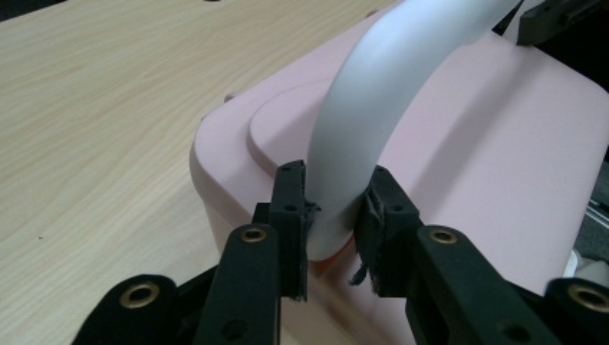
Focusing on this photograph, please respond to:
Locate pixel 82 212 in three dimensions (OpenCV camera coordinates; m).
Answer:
(-0.178, 0.033, 0.250)

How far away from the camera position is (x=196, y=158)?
0.409 feet

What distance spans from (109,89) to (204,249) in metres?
0.201

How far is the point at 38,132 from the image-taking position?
11.00 inches

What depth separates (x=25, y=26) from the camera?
13.60 inches

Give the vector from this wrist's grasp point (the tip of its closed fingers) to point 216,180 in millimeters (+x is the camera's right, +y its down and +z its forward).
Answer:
(-43, -3, 3)

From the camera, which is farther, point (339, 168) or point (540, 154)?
point (540, 154)

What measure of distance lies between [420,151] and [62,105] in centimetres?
33.1

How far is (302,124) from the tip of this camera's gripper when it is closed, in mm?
39

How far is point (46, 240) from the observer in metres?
0.234

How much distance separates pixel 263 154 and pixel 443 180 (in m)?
0.075

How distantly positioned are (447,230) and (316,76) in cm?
12.1

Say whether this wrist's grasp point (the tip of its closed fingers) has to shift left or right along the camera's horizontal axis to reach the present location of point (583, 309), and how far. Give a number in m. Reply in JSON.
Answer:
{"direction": "right", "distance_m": 0.038}

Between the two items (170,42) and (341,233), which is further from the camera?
(170,42)

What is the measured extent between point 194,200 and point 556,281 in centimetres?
25.5

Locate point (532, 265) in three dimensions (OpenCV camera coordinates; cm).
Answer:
(7.9, 3.2, 10.7)

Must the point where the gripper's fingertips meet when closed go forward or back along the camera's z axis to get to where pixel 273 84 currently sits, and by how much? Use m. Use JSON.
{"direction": "forward", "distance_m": 0.052}

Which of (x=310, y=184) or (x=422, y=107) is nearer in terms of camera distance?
(x=310, y=184)

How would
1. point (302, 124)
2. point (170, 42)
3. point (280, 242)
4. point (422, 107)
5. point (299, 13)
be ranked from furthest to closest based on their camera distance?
point (299, 13), point (170, 42), point (422, 107), point (302, 124), point (280, 242)

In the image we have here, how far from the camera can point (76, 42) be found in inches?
13.60

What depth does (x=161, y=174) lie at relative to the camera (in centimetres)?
27.8

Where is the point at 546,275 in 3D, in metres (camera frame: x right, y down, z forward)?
(0.084, 0.036, 0.106)

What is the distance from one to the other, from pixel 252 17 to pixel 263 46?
0.062m

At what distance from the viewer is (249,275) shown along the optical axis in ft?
0.192

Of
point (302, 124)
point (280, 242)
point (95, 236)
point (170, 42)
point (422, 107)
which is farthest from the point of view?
point (170, 42)

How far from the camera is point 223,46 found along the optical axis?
381 millimetres

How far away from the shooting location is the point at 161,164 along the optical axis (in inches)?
11.13
